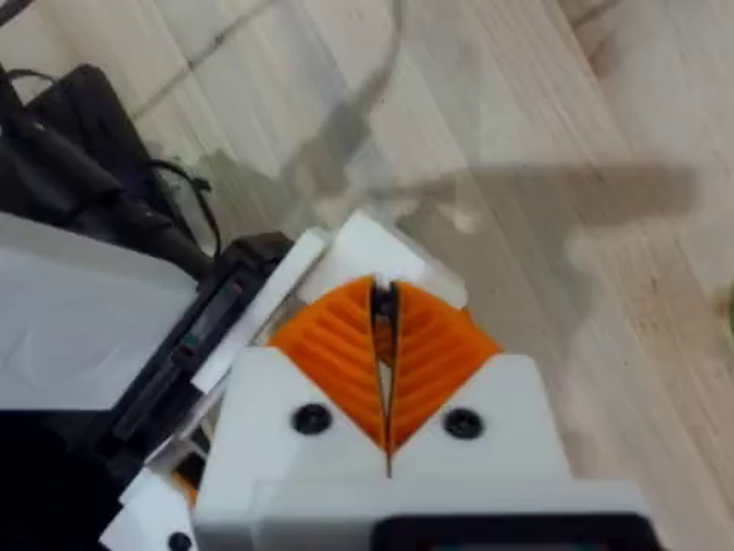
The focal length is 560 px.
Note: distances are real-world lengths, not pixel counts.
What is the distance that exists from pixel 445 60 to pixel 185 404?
263 mm

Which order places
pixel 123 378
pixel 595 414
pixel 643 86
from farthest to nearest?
pixel 595 414, pixel 643 86, pixel 123 378

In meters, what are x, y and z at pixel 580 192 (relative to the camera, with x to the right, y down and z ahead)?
(0.135, -0.053, 0.351)

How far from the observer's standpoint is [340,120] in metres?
0.374

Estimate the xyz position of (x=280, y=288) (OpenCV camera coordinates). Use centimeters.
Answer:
(-3.0, 0.4, 19.4)

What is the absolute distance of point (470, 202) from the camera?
0.365 meters

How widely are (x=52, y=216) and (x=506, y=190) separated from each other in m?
0.261

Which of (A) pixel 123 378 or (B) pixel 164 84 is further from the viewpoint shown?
(B) pixel 164 84

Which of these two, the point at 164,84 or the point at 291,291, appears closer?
the point at 291,291

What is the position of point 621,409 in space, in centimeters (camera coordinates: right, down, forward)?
(16.7, 8.8, 36.7)

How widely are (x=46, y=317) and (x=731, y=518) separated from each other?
1.358 feet

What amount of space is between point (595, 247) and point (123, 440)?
28.7 centimetres

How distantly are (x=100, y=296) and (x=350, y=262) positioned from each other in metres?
0.080

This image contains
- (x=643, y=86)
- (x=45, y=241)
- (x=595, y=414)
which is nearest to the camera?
(x=45, y=241)

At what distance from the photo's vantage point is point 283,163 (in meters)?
0.387

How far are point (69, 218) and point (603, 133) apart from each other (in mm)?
297

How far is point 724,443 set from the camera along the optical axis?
0.357m

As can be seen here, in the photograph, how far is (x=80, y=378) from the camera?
0.180m

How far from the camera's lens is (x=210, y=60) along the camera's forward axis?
1.266 feet

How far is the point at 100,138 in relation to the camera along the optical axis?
1.324 ft

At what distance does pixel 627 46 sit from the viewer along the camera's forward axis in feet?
1.092

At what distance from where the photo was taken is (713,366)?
351 mm

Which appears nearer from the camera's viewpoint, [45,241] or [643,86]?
[45,241]
